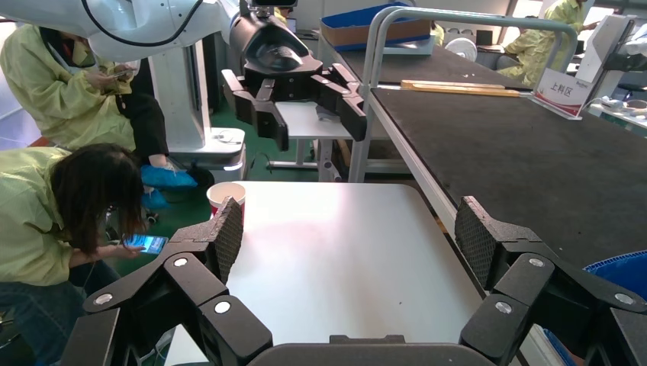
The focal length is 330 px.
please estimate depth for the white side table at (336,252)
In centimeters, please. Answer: 76.9 cm
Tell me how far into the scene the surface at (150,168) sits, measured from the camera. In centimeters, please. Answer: 177.2 cm
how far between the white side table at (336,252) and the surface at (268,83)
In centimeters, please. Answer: 52.8 cm
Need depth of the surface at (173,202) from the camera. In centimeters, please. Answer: 212.3 cm
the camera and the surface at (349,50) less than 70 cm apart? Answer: no
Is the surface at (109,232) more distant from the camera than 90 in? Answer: no
